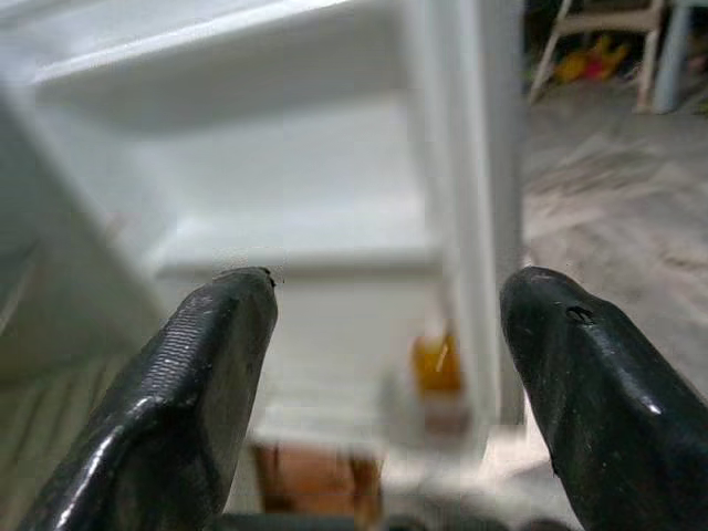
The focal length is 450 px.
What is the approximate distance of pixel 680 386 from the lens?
59 millimetres

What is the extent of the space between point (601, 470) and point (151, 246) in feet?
1.478

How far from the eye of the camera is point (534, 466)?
86.7 cm

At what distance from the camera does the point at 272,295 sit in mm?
104

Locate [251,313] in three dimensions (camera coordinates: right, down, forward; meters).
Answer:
(-0.020, 0.009, 0.083)

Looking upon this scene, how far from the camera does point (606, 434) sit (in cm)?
6.3

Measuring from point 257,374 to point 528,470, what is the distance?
36.53 inches

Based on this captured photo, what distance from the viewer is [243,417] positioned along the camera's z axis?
80mm

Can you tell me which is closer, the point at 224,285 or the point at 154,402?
the point at 154,402

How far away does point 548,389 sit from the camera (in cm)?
8.0

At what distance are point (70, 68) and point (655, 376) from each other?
0.413 m

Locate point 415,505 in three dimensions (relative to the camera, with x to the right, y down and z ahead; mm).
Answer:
(112, 472, 879)

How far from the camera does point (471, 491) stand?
0.868 meters

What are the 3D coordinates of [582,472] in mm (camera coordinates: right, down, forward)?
(35, 32, 69)

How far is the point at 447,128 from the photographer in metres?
0.281

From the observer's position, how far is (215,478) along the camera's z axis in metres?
0.068

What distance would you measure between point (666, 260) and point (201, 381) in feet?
4.486

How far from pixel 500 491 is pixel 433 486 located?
0.423ft
